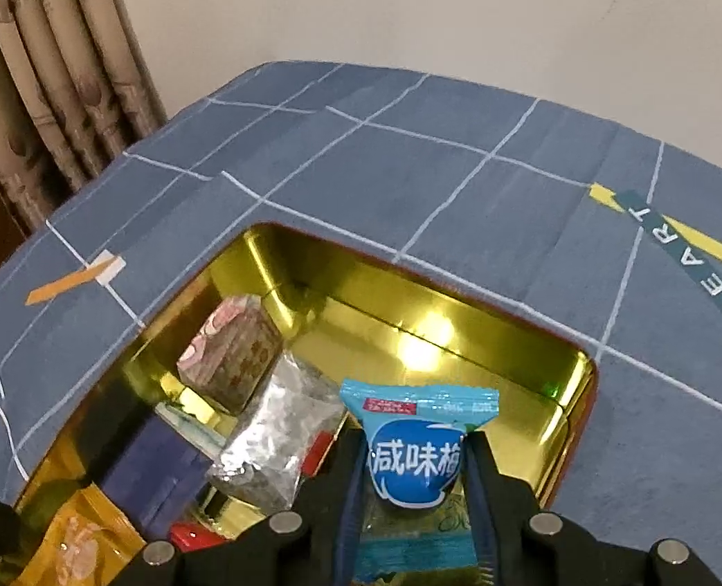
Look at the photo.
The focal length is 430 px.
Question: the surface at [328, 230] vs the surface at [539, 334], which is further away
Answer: the surface at [328, 230]

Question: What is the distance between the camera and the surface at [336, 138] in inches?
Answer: 13.9 inches

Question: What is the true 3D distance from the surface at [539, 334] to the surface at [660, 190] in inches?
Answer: 8.5 inches

